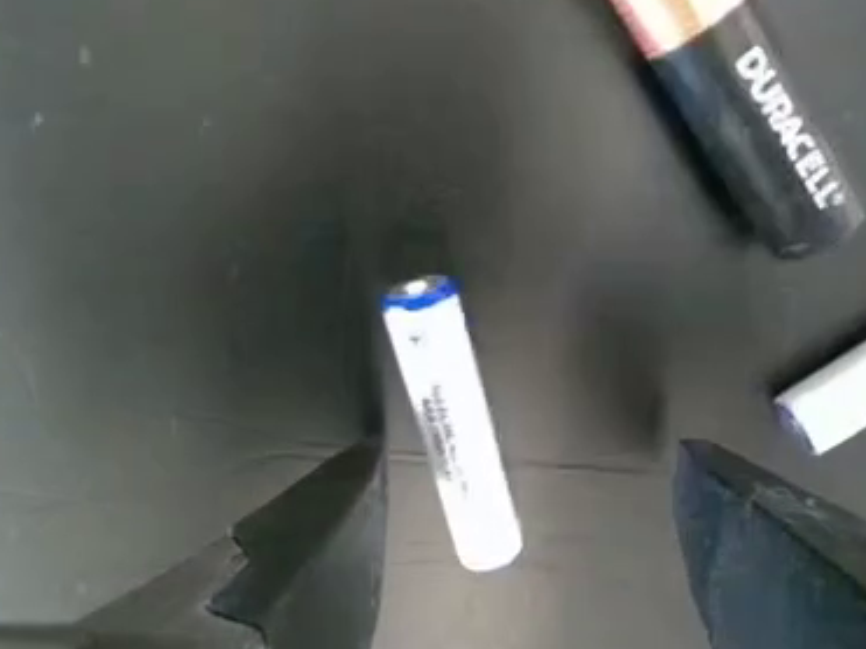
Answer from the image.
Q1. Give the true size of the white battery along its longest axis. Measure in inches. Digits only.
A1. 1.8

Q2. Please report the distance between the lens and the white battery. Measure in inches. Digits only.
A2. 4.1

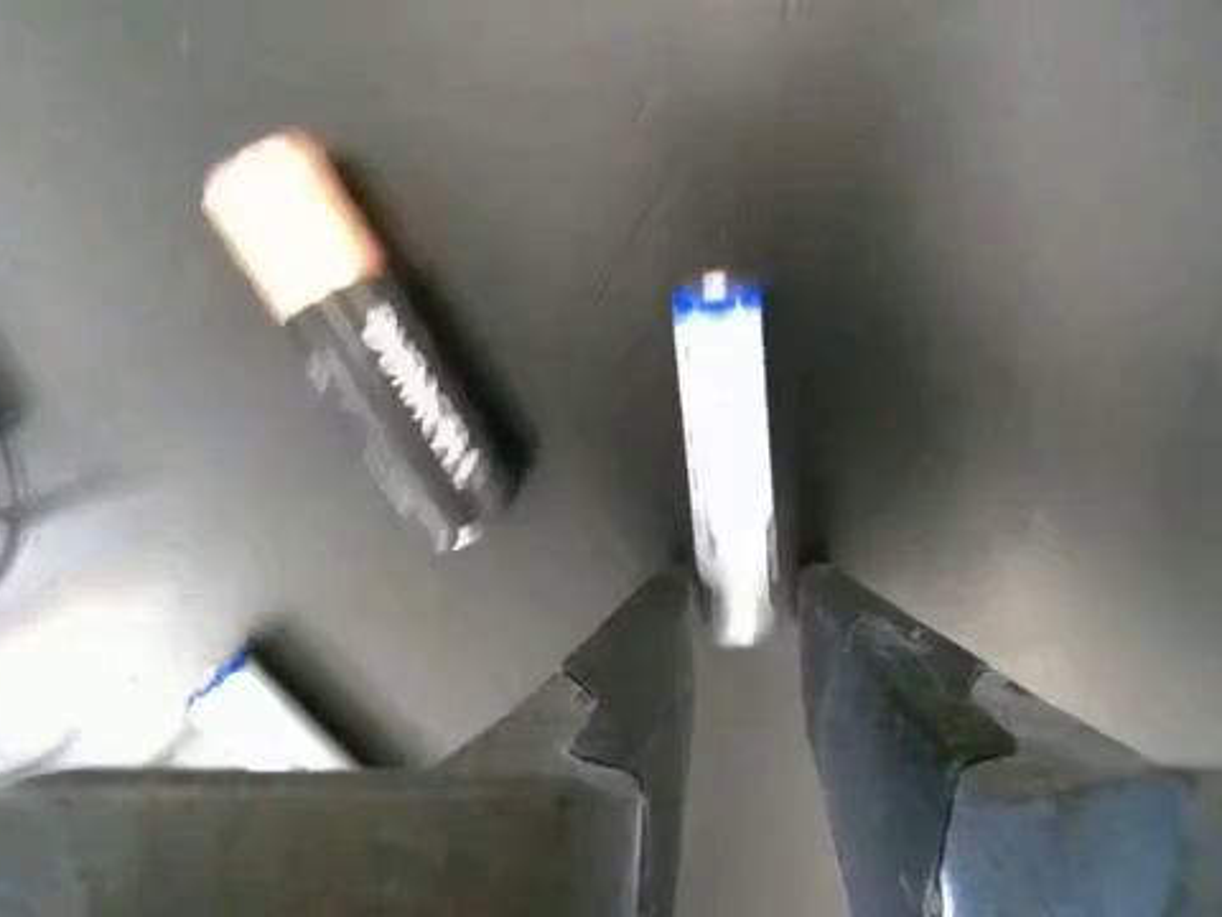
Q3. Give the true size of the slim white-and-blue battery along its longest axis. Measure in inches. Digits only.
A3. 1.9

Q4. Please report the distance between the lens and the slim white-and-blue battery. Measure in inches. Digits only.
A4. 3.9

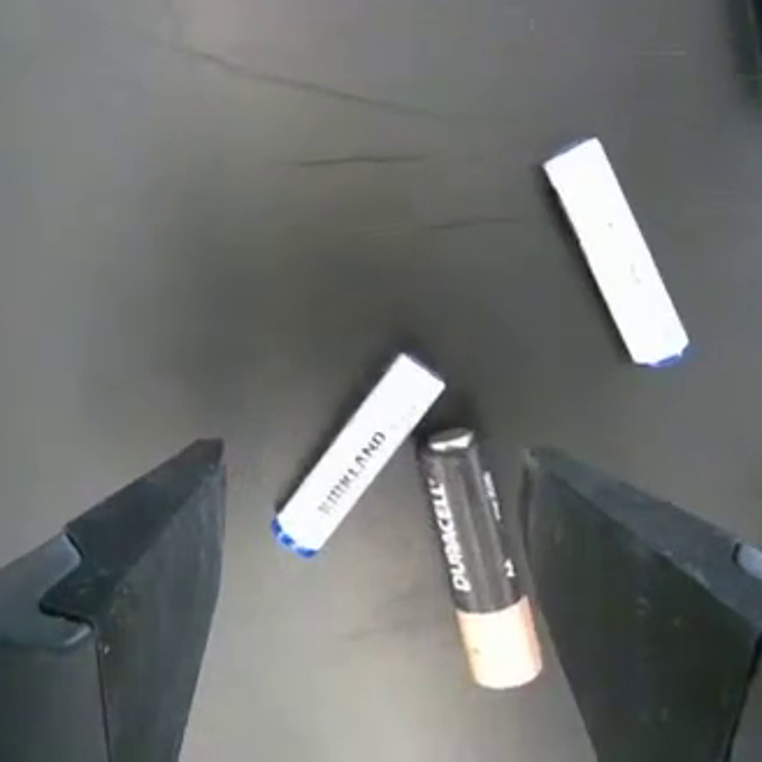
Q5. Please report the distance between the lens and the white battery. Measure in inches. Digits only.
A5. 5.7

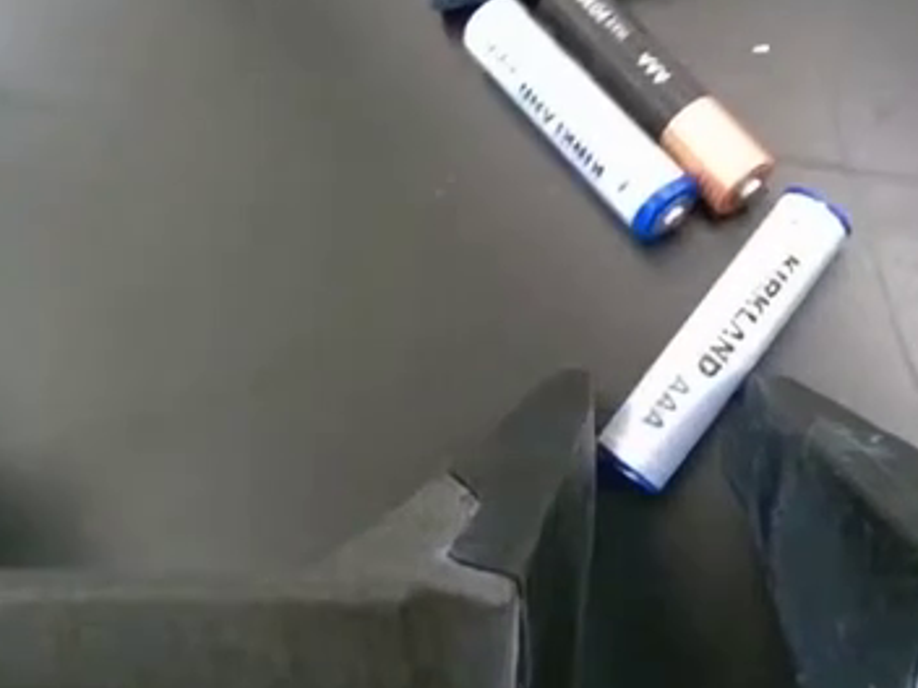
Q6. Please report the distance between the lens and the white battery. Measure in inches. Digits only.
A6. 3.8

